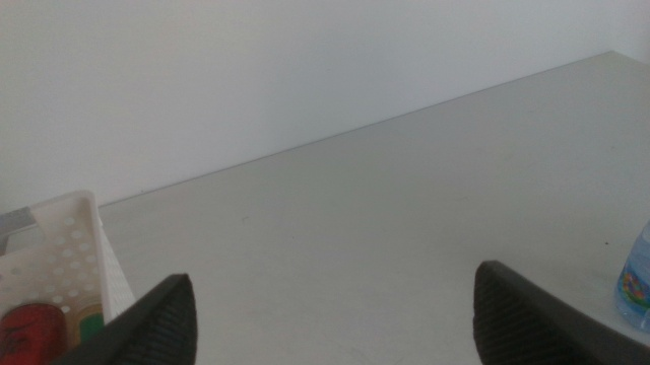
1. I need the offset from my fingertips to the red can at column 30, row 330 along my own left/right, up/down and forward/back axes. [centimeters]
left by 26.7 cm; down by 19.9 cm; forward by 23.8 cm
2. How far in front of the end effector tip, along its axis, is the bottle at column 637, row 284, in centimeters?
22.9 cm
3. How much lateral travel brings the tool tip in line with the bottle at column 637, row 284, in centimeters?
right by 25.8 cm
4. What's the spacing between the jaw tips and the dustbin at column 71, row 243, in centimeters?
39.5 cm
